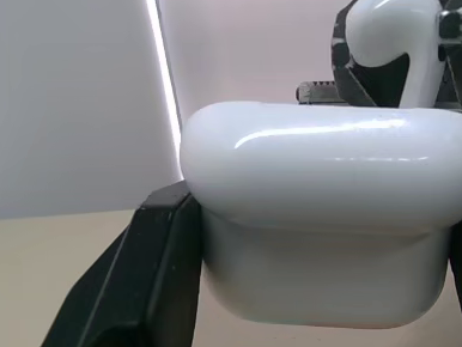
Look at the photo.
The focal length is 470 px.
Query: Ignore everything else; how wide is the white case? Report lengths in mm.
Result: 44
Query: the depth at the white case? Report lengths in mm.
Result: 76
